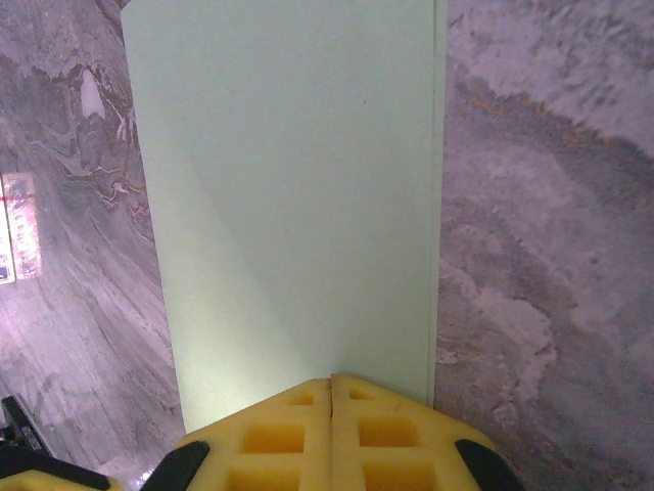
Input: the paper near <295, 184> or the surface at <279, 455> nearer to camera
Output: The surface at <279, 455>
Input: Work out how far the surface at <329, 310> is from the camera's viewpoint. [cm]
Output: Approx. 9.1 cm
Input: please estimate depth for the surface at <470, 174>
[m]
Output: Approx. 0.064 m
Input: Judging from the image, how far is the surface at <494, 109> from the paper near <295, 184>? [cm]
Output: Approx. 4.5 cm
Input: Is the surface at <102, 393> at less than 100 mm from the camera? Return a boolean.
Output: False
